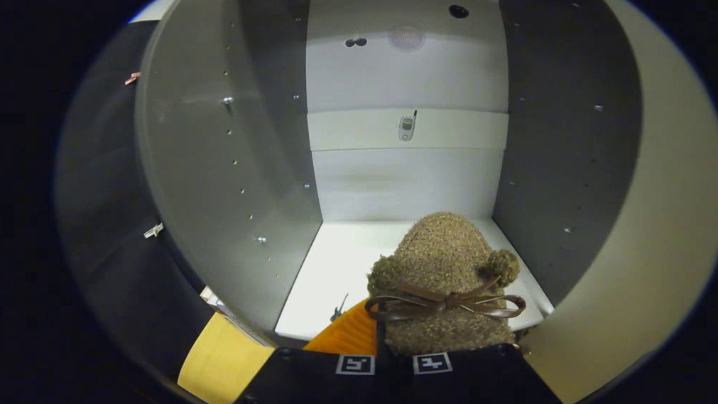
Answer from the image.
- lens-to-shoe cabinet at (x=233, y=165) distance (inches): 7.7
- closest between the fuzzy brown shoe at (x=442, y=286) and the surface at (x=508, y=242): fuzzy brown shoe at (x=442, y=286)
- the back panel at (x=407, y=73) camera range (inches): 12.4
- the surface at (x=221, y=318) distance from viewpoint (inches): 21.4
